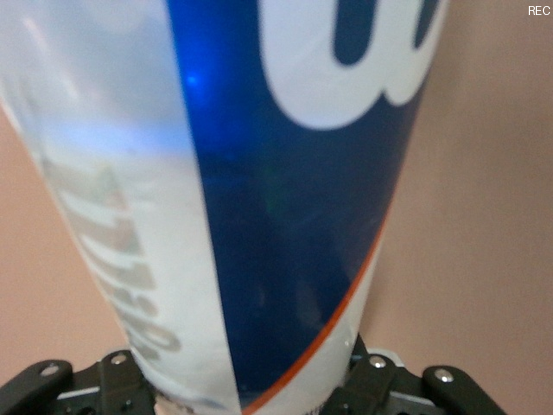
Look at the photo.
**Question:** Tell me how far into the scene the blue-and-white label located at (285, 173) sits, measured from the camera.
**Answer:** Estimated at 51 mm.

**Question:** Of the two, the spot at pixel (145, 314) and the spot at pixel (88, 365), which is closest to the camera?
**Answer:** The spot at pixel (145, 314) is in front.

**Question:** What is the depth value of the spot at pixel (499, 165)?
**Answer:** Its depth is about 236 mm.

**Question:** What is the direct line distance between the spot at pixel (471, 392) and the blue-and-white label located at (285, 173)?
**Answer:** About 90 mm, straight-line.

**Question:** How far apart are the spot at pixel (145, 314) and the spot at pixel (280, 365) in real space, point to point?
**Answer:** ~34 mm

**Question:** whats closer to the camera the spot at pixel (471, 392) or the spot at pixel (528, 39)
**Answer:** The spot at pixel (471, 392) is closer to the camera.

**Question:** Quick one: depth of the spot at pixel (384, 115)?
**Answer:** Looks like 61 mm.

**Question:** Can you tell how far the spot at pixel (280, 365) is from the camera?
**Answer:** 80 mm or so.

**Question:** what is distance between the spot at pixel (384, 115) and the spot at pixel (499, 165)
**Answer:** I get 223 mm.

